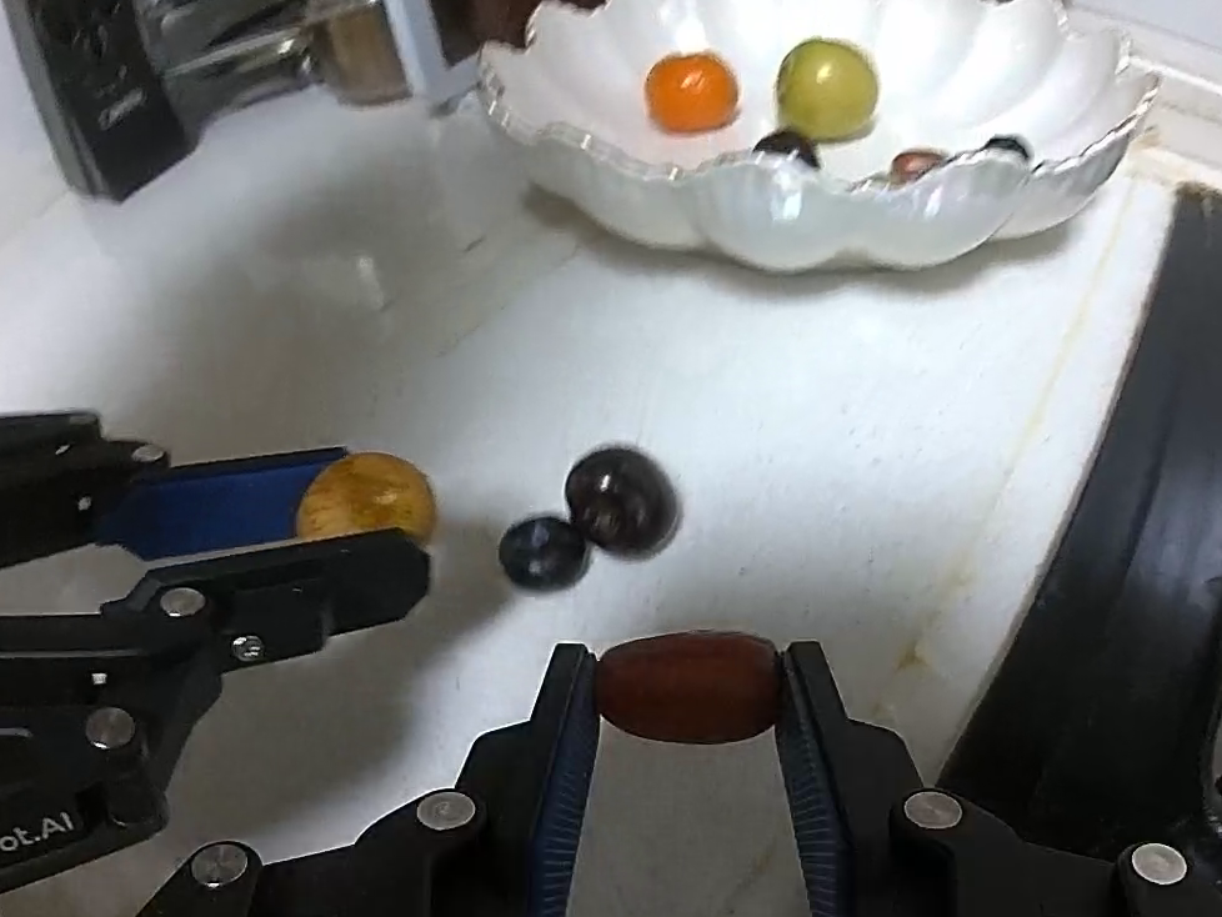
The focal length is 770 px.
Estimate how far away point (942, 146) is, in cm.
32.6
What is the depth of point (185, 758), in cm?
16.6
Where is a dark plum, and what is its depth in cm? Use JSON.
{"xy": [620, 499], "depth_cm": 18.6}
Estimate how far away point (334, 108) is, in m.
0.496
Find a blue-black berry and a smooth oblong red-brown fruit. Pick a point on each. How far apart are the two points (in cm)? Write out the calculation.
Blue-black berry: pixel (542, 554), depth ≈ 18.9 cm
Smooth oblong red-brown fruit: pixel (687, 685), depth ≈ 11.4 cm
Offset across the image ≈ 3.7 cm
Depth offset = 18.9 - 11.4 = 7.5 cm
Total distance = sqrt(offset across the image^2 + depth offset^2) = sqrt(3.7^2 + 7.5^2) = 8.4 cm
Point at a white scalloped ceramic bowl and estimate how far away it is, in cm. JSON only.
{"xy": [925, 221], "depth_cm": 21.1}
